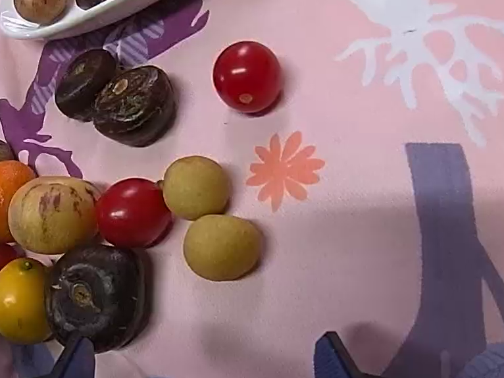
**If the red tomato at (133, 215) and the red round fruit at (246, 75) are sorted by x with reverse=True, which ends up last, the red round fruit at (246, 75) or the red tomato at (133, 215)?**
The red tomato.

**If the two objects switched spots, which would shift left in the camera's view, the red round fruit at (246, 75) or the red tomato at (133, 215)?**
The red round fruit.

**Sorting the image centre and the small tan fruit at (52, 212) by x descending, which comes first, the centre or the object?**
The centre.

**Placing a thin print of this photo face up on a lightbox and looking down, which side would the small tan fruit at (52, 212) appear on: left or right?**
Left.

